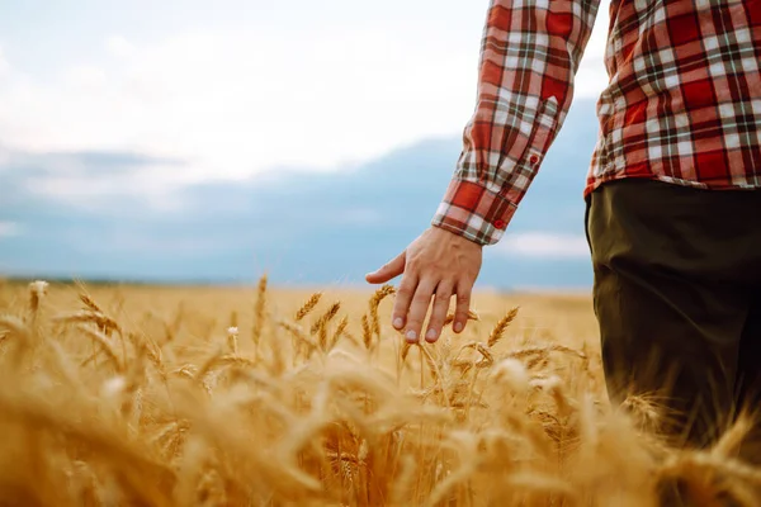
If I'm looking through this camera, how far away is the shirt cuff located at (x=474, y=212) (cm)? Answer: 121.6 cm
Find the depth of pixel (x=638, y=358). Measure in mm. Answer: 1144 mm
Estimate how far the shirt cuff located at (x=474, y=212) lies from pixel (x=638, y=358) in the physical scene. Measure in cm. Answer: 30.1 cm
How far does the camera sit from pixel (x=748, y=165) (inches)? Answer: 43.1 in
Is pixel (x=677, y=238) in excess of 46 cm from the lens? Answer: Yes
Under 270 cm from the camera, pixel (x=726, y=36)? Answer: Yes
